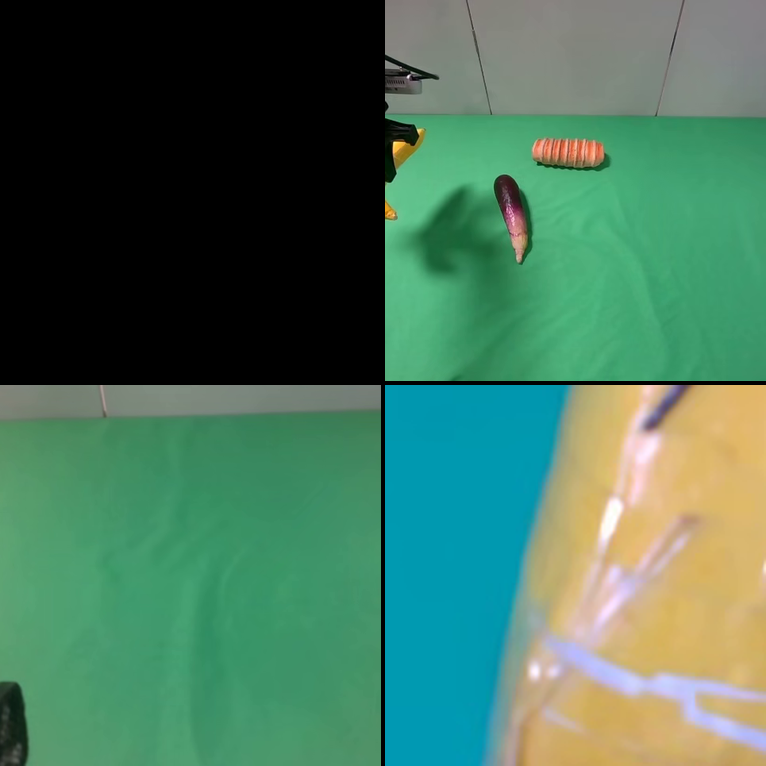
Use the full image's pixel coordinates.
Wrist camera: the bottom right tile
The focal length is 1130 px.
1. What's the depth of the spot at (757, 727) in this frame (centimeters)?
Relative to the camera, the spot at (757, 727) sits at a depth of 8.2 centimeters.
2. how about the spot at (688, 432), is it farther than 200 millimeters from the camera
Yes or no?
No.
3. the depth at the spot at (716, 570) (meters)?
In this image, the depth of the spot at (716, 570) is roughly 0.079 meters.
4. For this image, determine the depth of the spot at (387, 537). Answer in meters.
From the viewpoint of this photo, the spot at (387, 537) is 0.222 meters away.
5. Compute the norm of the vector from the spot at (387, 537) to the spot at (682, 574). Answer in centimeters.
Between the spot at (387, 537) and the spot at (682, 574), the distance is 15.0 centimeters.
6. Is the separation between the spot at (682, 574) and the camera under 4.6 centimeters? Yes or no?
No.
